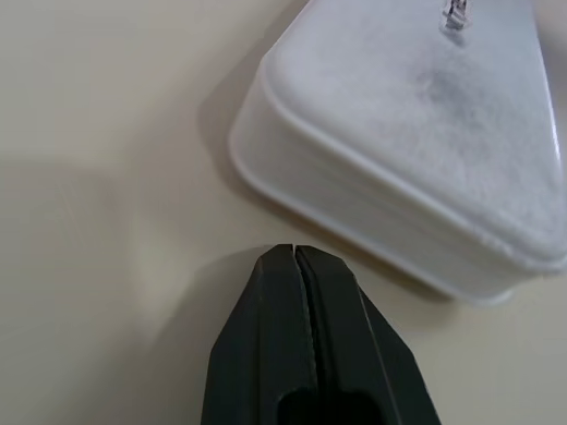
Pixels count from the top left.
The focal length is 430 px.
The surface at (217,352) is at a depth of 6.2 cm.
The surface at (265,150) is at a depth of 9.4 cm.
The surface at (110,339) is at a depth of 7.7 cm.
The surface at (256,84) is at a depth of 9.4 cm.
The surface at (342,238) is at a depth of 10.8 cm.
